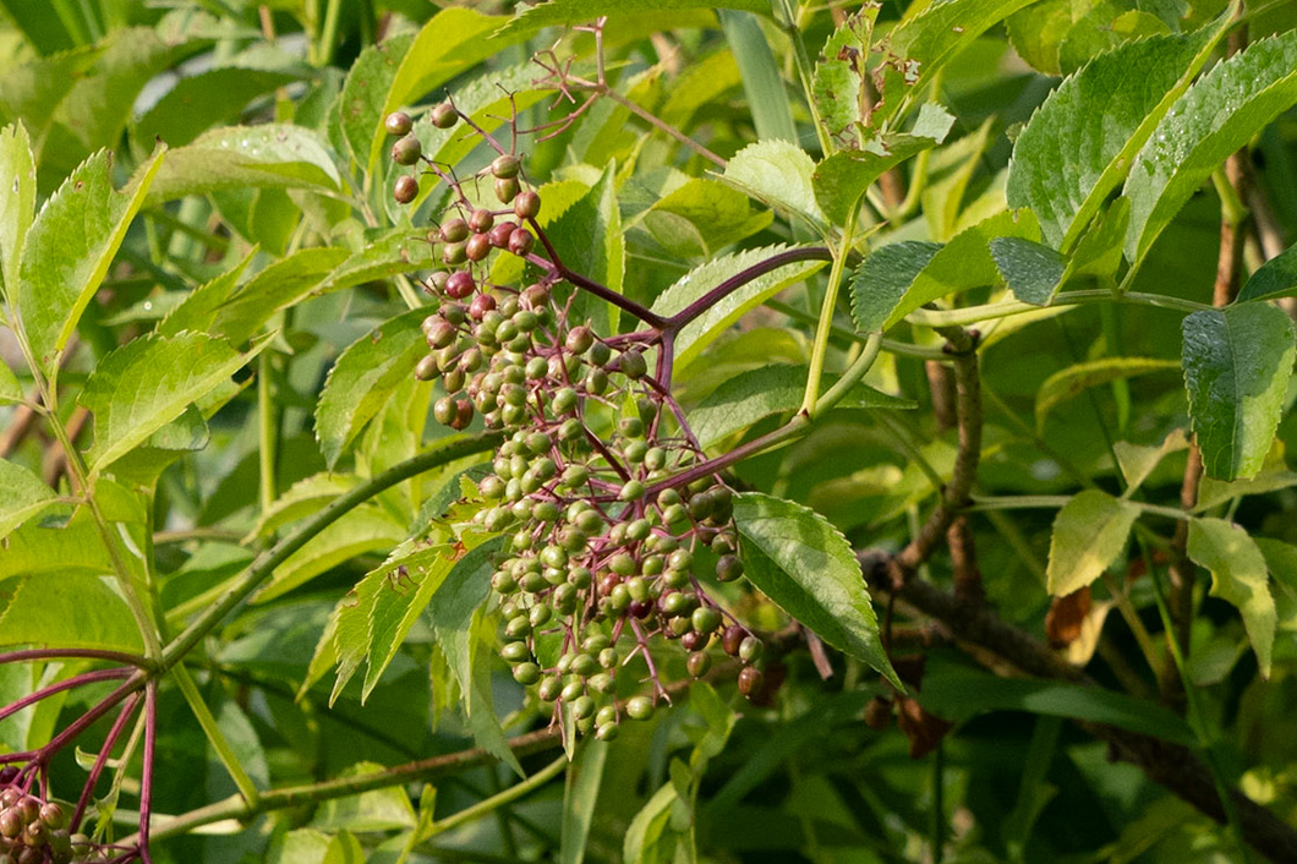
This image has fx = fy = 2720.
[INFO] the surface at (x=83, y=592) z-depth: 77.4 cm
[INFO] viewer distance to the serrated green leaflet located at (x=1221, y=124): 63.4 cm
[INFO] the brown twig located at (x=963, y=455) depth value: 73.6 cm
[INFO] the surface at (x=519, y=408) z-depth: 65.9 cm
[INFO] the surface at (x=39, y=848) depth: 73.0 cm
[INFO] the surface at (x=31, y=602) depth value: 75.3 cm
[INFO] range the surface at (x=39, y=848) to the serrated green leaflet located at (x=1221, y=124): 34.7 cm
